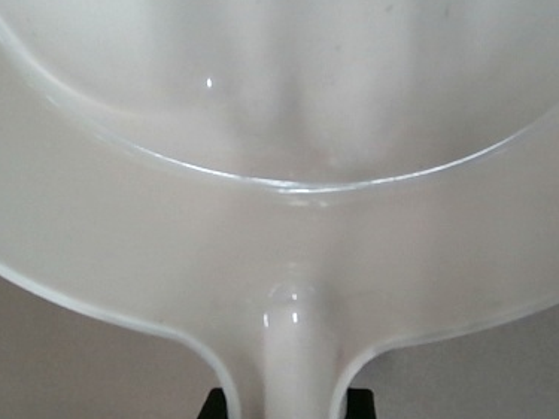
does pixel (441, 266) sit closer to the lens than pixel (362, 199) does
Return a boolean.
=> true
Distance of pixel (446, 29) from the lens? Roughly is fine.
=> 0.15 m
Which is closer: pixel (547, 209), pixel (440, 149)?
=> pixel (547, 209)
Camera distance of pixel (503, 29)? Roughly is fine.
=> 0.15 m
Depth of pixel (142, 91) from the viewer? Roughly is fine.
=> 0.17 m
Find the real distance, not the image one, between pixel (547, 209) and pixel (440, 149). Roughly is fine.
=> 0.04 m
How much is the distance from pixel (362, 199) to pixel (441, 266)? Roughly is fine.
=> 0.03 m
